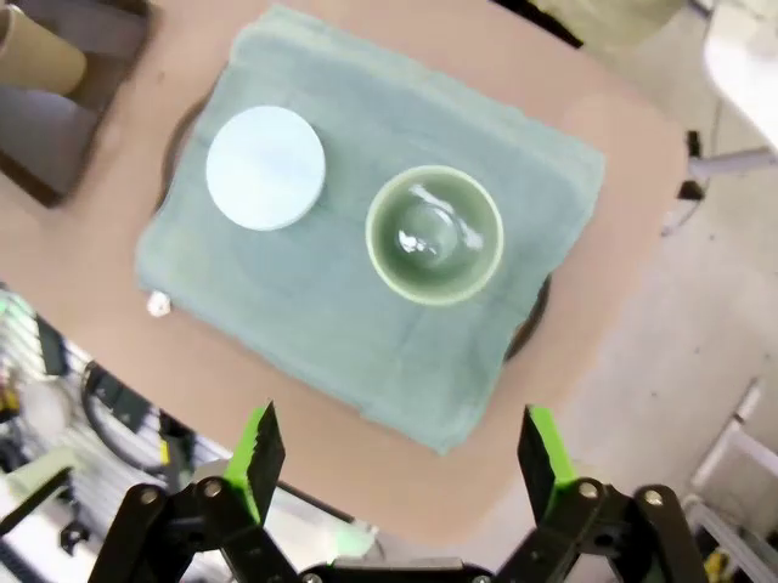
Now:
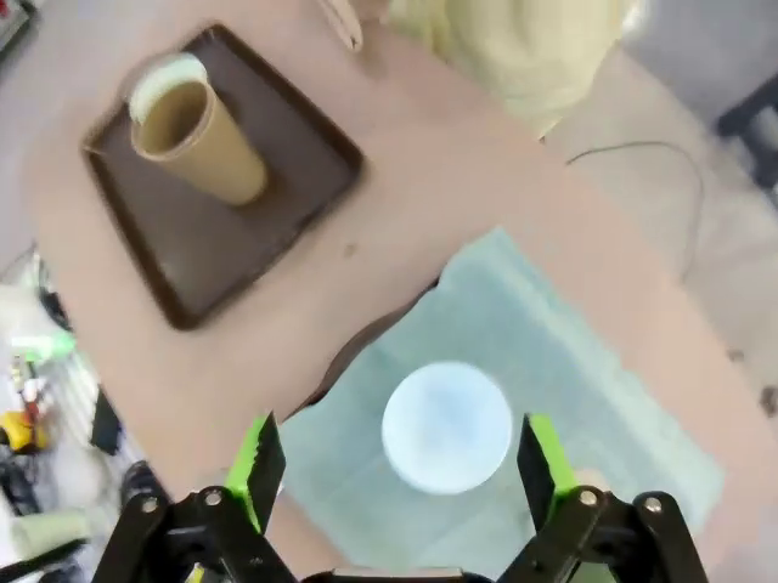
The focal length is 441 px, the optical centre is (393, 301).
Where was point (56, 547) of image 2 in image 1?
[49, 480]
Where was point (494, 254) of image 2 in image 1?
[274, 22]
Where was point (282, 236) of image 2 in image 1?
[108, 94]
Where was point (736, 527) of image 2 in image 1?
[644, 209]
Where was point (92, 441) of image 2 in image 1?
[47, 373]
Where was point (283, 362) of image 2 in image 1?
[135, 189]
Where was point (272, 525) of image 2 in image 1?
[175, 341]
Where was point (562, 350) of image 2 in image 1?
[359, 71]
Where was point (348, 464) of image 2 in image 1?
[208, 248]
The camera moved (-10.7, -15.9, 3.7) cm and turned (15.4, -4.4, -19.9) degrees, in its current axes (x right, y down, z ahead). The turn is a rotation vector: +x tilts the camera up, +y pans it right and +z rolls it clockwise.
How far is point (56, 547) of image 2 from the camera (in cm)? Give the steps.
Same point in image 1: (49, 480)
Lens distortion: too large to triangulate
Depth by eye ~ 46.9 cm
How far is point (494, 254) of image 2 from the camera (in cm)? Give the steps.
Same point in image 1: (274, 22)
Lens distortion: too large to triangulate
Depth by eye ~ 43.7 cm
